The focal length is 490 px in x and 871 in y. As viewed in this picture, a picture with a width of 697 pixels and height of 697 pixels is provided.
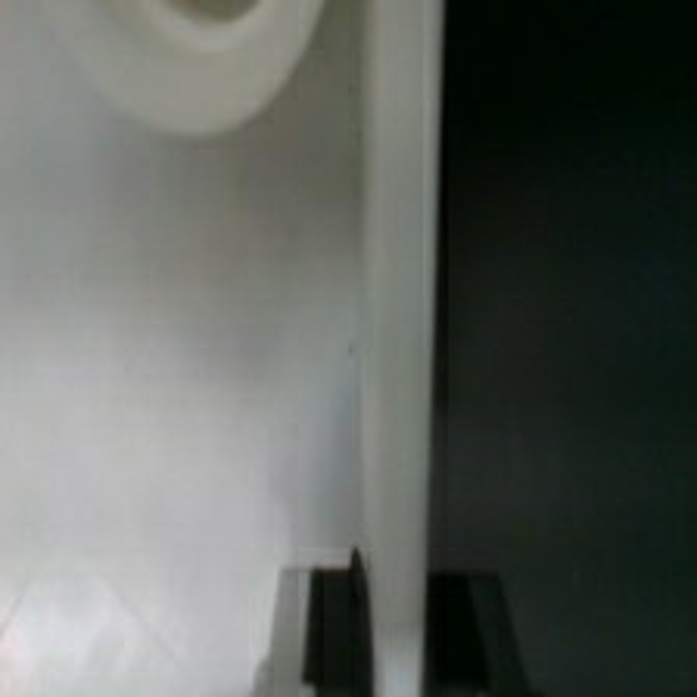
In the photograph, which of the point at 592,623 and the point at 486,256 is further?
the point at 592,623

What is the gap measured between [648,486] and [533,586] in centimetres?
2.9

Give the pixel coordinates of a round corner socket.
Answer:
(219, 48)

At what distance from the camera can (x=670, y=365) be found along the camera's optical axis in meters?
0.10

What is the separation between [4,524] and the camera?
10.3 centimetres

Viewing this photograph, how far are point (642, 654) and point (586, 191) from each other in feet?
0.24

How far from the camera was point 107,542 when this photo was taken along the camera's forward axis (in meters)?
0.11

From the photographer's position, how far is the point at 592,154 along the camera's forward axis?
3.67 inches

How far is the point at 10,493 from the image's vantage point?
4.00 inches

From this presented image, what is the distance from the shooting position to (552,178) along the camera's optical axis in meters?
0.09

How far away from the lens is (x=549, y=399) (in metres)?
0.10

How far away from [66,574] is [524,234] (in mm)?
105

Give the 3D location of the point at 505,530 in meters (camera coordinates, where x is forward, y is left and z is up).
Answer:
(0.113, -0.035, -0.024)

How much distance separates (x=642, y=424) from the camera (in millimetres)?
108

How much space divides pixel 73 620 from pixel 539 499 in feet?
0.35

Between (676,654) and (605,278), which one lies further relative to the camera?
(676,654)

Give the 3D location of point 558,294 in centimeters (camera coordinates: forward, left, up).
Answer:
(10.0, -4.1, 0.6)
